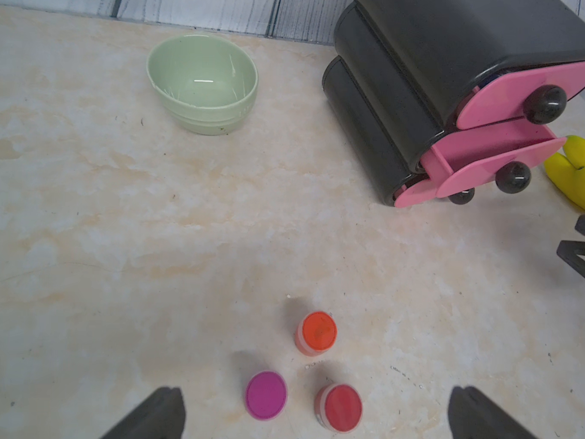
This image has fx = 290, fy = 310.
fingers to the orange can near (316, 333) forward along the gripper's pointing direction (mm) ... 117
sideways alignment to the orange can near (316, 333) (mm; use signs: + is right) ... 9
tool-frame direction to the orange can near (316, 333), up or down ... down
